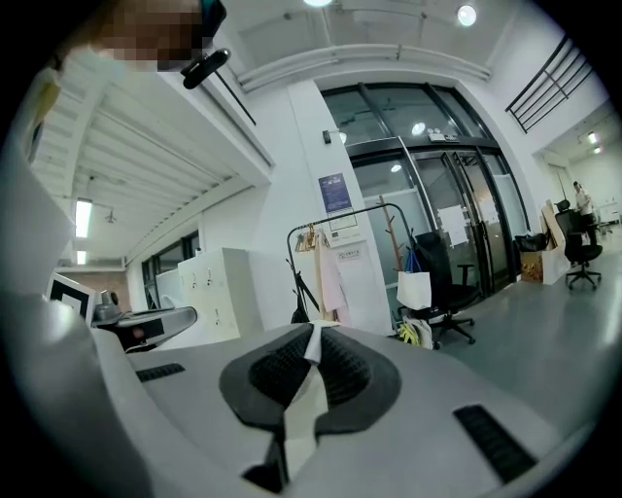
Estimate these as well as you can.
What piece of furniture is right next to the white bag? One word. Chair
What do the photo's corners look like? Dark, from the fisheye lens
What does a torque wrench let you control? How tightly a bolt is turned
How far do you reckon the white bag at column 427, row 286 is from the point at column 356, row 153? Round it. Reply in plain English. ~1.9 metres
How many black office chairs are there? There are two black office chairs.
